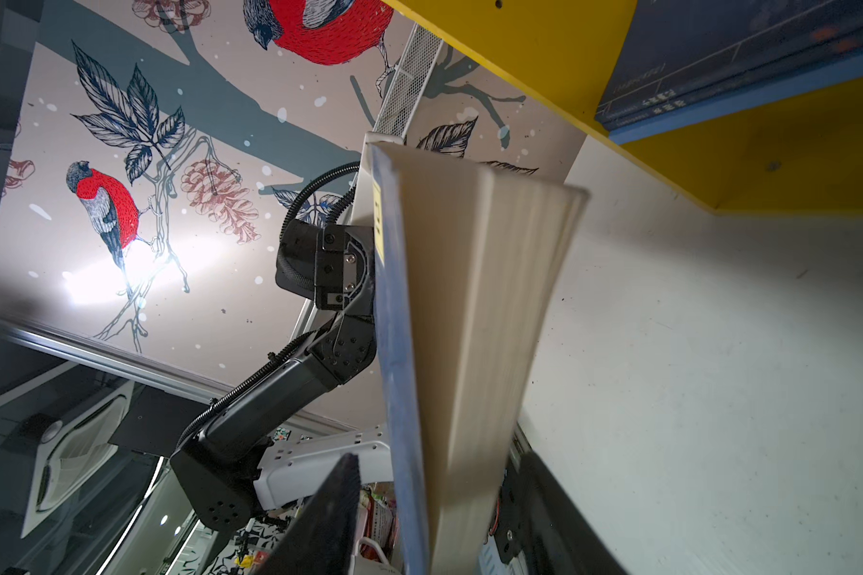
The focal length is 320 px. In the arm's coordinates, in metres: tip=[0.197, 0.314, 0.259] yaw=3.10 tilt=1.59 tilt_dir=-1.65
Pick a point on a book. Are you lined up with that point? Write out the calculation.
Book: pixel (694, 42)
Going straight down, the gripper lands: below the picture
Error right in the picture ≈ 0.185 m
Error up in the picture ≈ 0.158 m
Picture right, in the arm's axes = (cos(yaw), sin(yaw)) = (cos(3.10), sin(3.10)) = (-0.999, 0.042)
Picture up, in the arm's axes = (-sin(yaw), cos(yaw)) = (-0.042, -0.999)
Move = error right × picture right + error up × picture up = 0.185 × (-0.999, 0.042) + 0.158 × (-0.042, -0.999) = (-0.191, -0.150) m
Target = tip + move = (0.197, 0.314) + (-0.191, -0.150) = (0.006, 0.164) m
Distance to move = √((-0.191)² + (-0.150)²) = 0.243 m
Lined up (within 0.02 m)? 0.243 ≥ 0.02, so no
